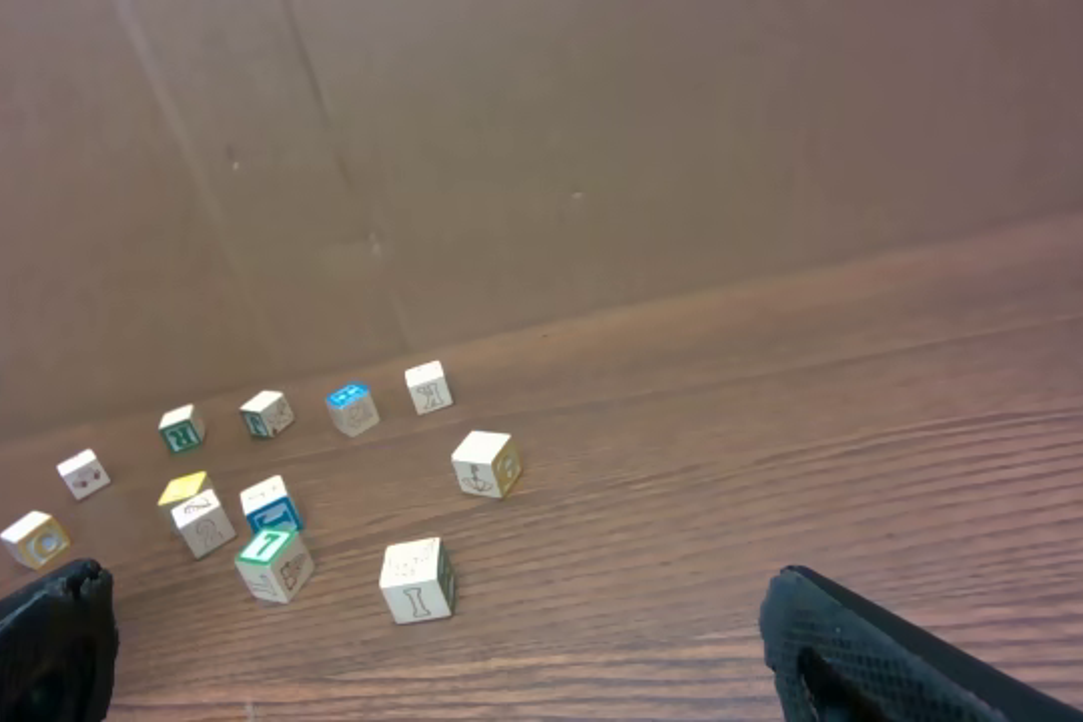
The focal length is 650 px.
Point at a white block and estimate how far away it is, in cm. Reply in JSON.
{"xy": [416, 578], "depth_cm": 32.6}
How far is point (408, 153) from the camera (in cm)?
57.9
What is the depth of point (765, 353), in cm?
47.2
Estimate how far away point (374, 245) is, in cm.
62.3
